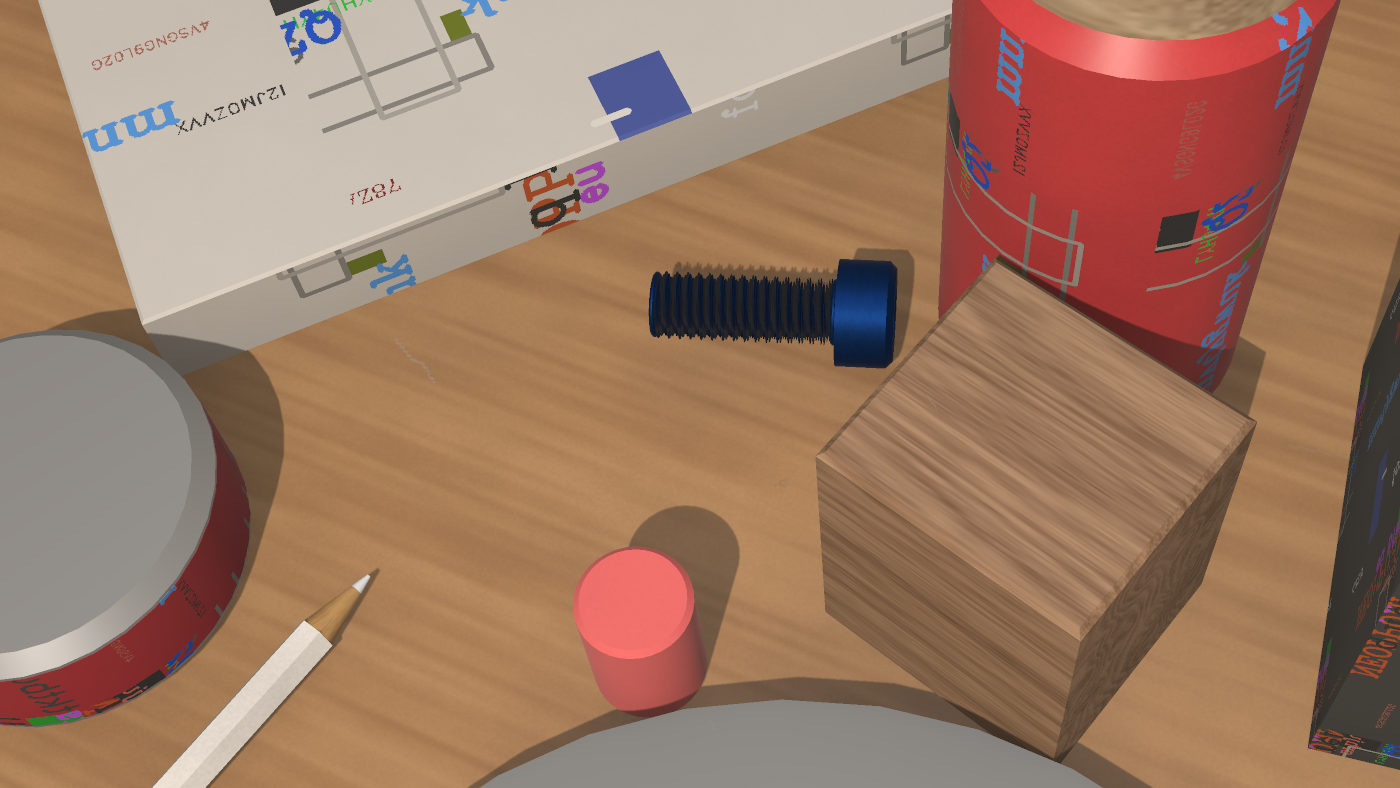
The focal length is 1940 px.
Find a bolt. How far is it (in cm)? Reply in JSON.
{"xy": [786, 310], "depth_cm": 44.3}
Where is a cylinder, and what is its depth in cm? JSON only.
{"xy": [641, 631], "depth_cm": 38.6}
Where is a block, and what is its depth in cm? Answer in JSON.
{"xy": [1024, 509], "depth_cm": 34.9}
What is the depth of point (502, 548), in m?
0.437
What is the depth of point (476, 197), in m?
0.456
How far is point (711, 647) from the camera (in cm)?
42.1
